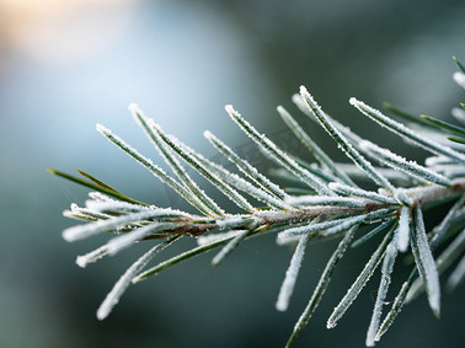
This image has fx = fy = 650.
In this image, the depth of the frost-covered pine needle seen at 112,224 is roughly 0.120 m.
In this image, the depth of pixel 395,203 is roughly 0.148 m.
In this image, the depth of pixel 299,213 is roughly 0.153 m.
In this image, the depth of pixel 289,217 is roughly 0.152 m.
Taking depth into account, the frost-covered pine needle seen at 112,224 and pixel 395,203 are 0.065 m apart.
